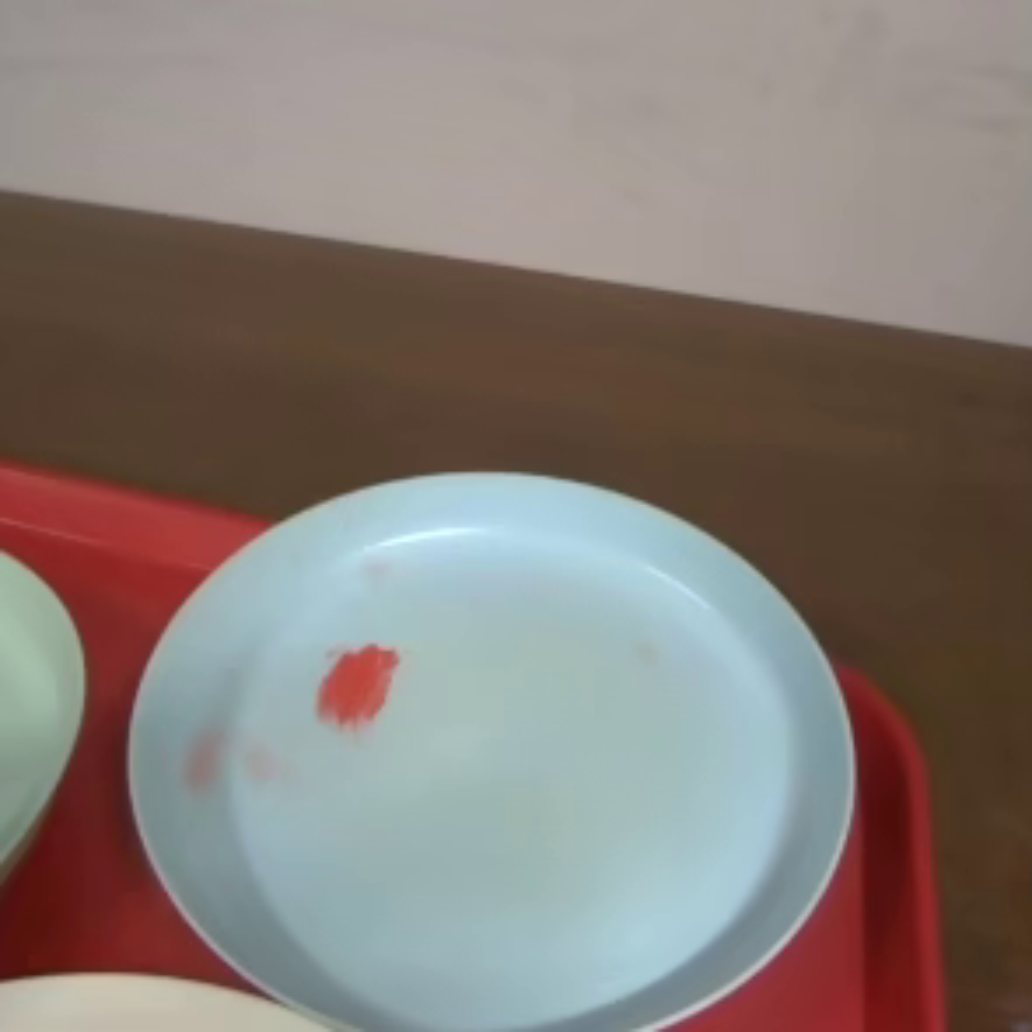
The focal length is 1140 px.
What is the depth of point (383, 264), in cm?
63.8
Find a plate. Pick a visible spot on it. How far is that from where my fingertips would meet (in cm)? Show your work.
Where the fingertips would meet: at (491, 814), depth ~ 9.5 cm
Plate: at (491, 739), depth ~ 32.6 cm
Ahead = object depth - fingertip depth = 32.6 - 9.5 = 23.1 cm
Right of the fingertips ~ 0.0 cm
Down from the fingertips ~ 6.3 cm
Straight-line distance = sqrt(ahead**2 + right**2 + down**2) = sqrt(23.1**2 + 0.0**2 + 6.3**2) = 23.9 cm
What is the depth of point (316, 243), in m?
0.66
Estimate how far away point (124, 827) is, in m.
0.29
